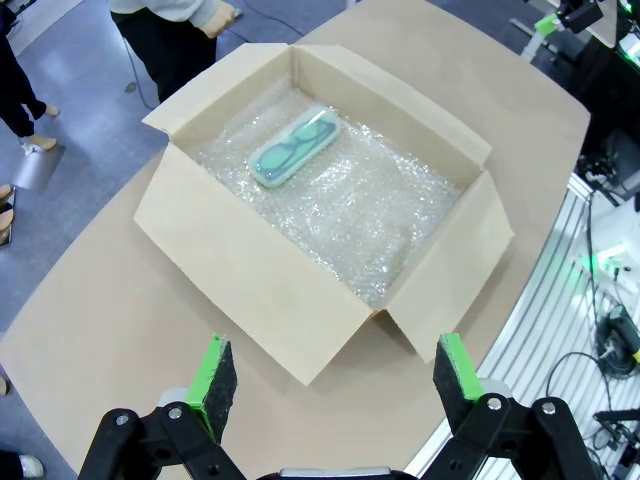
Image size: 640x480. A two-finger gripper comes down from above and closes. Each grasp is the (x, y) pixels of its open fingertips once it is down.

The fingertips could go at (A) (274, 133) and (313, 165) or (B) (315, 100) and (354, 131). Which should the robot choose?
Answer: A

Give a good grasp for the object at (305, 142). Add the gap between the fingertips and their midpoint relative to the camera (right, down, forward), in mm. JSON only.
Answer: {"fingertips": [[274, 132], [316, 164]], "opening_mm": 90, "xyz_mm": [-39, -152, 547]}

